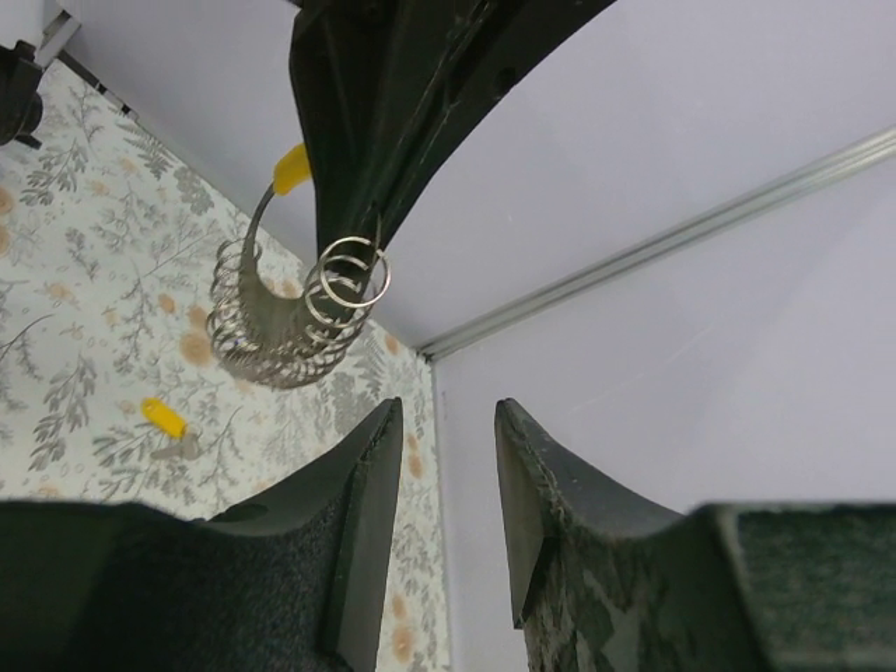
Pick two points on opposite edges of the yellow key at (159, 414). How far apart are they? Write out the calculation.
Actual size: about 4.9 cm
Edge pixels: (143, 401), (184, 434)
Apparent size = sqrt((184 - 143)^2 + (434 - 401)^2) = 53 px
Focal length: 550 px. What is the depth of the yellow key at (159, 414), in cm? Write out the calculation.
Depth = focal length * actual size / apparent size = 550 * 4.9 / 53 = 50.8 cm
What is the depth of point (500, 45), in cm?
15.4
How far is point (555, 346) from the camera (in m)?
0.955
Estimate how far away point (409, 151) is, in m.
0.168
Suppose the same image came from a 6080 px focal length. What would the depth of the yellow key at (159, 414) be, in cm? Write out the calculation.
Depth = focal length * actual size / apparent size = 6080 * 4.9 / 53 = 562.1 cm
